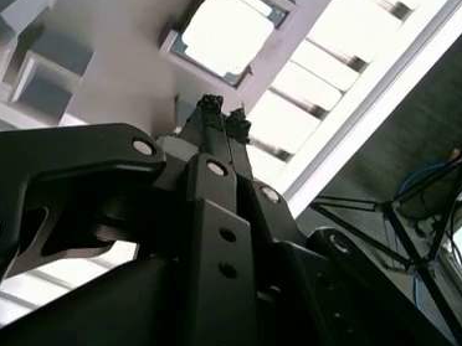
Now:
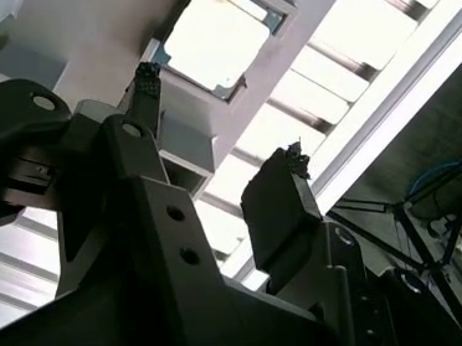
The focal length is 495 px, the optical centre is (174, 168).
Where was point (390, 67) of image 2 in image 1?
[377, 60]
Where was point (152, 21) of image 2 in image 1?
[171, 15]
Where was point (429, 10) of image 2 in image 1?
[411, 11]
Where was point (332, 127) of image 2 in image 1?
[326, 113]
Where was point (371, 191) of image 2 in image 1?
[362, 190]
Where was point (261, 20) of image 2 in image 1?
[266, 16]
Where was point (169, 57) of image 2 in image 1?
[186, 46]
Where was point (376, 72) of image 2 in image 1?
[366, 64]
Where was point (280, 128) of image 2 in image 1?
[279, 113]
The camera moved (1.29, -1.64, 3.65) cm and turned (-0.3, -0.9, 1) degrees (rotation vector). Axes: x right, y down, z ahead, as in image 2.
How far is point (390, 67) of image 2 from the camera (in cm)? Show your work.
Same point in image 1: (377, 60)
Lens distortion: small
Without the rotation = (377, 60) rotated by (0.3, 0.9, -1) degrees = (384, 53)
Parallax in y = 53 − 67 = -14 px
Pixels from centre = 53 − 168 = -115 px
Depth = (focal length × move down − pixels from centre × move ahead) ÷ parallax = (495 × (-1.64) − (-115) × 3.65) ÷ (-14) = (-811.8 − (-419.75)) ÷ (-14) = -392.05 ÷ (-14) = 28.0 cm
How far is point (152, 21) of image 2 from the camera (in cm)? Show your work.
Same point in image 1: (171, 15)
Lens distortion: small
Without the rotation = (171, 15) rotated by (0.3, 0.9, -1) degrees = (176, 12)
Parallax in x = 176 − 152 = 24 px
Pixels from centre = 176 − 174 = 2 px
Depth = (focal length × move right − pixels from centre × move ahead) ÷ parallax = (495 × 1.29 − 2 × 3.65) ÷ 24 = (638.55 − 7.3) ÷ 24 = 631.25 ÷ 24 = 26.3 cm
